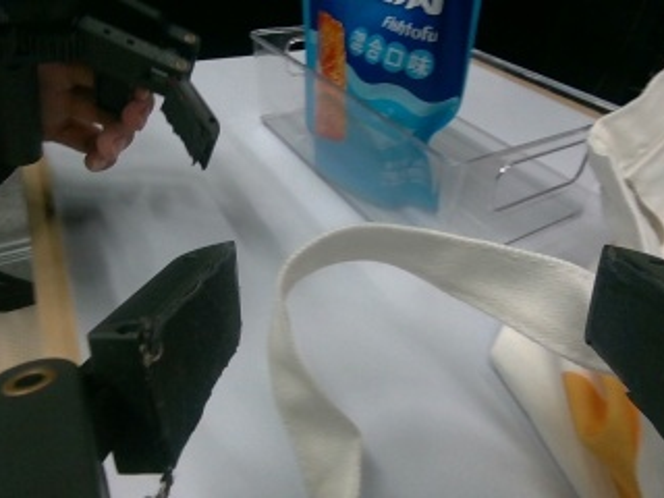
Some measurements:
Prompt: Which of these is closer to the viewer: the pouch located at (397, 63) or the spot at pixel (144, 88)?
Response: spot at pixel (144, 88)

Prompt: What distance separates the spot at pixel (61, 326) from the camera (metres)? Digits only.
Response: 0.236

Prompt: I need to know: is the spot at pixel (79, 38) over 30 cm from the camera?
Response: no

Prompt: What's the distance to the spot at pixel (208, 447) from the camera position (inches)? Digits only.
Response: 7.3

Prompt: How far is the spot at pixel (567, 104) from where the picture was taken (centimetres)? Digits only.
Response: 50.6

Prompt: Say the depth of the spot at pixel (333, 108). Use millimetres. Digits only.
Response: 296

